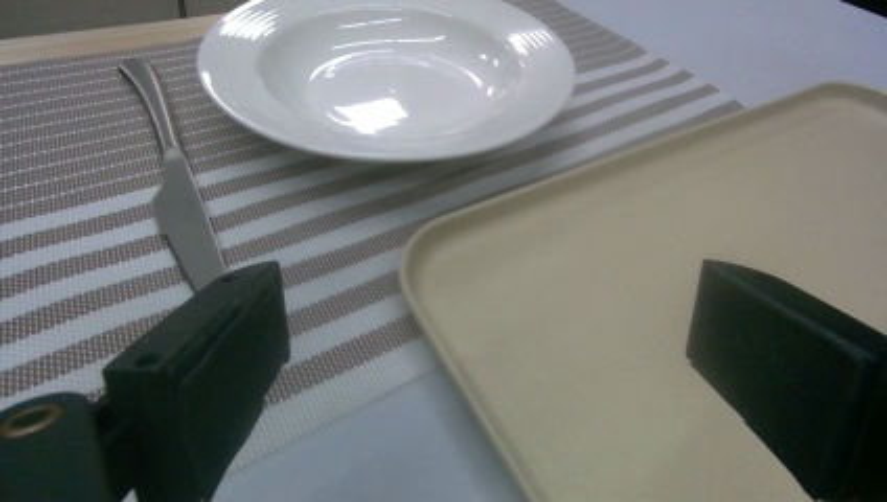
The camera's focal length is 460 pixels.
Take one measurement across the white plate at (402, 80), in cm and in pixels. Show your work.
Actual span ≈ 19.6 cm
Edge pixels: (201, 80), (572, 80)
Span in pixels = 572 - 201 = 371 px
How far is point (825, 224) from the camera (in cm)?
24.0
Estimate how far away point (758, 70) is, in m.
0.36
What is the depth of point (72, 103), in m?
0.26
